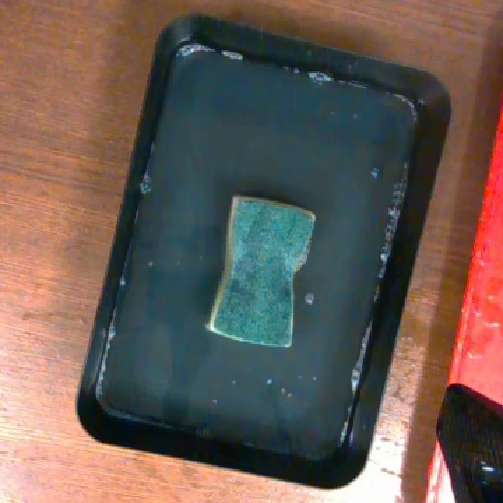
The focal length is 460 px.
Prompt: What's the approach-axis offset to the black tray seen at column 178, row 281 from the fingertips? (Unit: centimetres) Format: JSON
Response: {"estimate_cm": 20.5}

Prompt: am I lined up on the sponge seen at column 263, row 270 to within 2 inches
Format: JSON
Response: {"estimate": false}

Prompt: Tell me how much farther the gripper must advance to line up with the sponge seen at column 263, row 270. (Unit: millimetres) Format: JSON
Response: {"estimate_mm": 195}

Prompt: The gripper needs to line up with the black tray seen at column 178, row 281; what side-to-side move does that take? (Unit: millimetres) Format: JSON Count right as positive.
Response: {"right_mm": -28}

